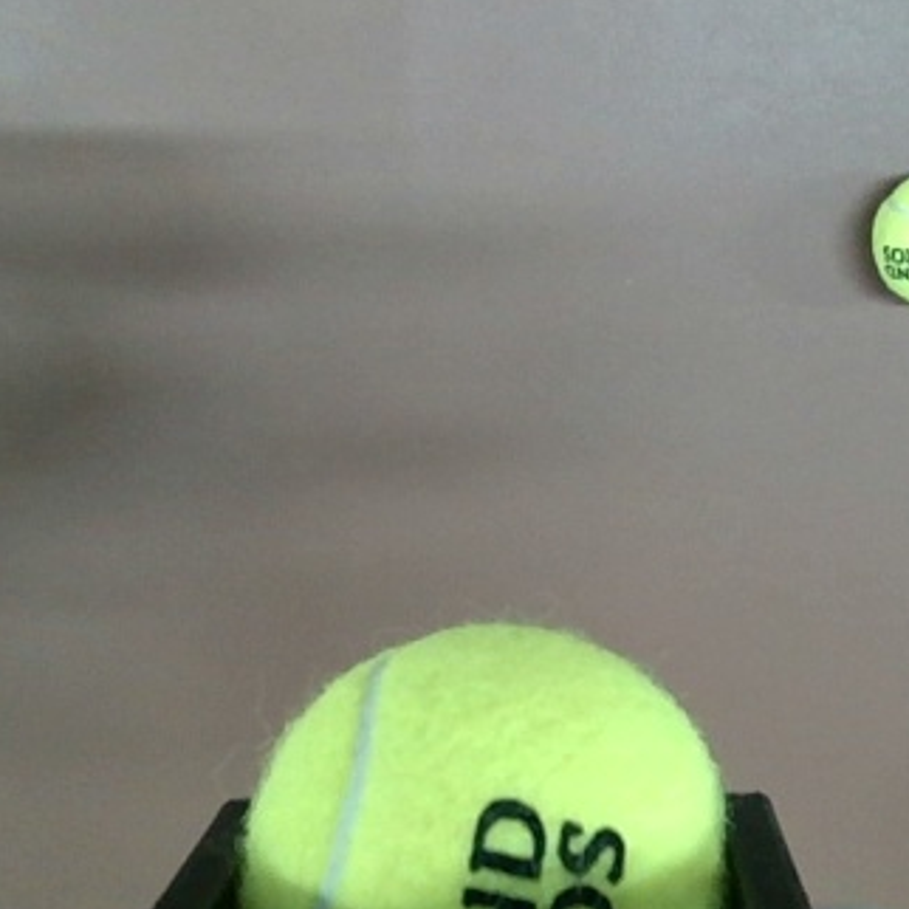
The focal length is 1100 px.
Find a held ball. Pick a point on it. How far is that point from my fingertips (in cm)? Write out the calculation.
Where the fingertips would meet: at (496, 839), depth: about 16.4 cm
Held ball: at (489, 870), depth: about 12.5 cm
Ahead = object depth - fingertip depth = 12.5 - 16.4 = -3.9 cm
Right of the fingertips: about 0.2 cm
Down from the fingertips: about -1.1 cm
Total distance = sqrt(ahead^2 + right^2 + down^2) = sqrt((-3.9)^2 + 0.2^2 + (-1.1)^2) = 4.1 cm
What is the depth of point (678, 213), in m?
0.579
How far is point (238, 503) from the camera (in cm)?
63.4
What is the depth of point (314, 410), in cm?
61.6
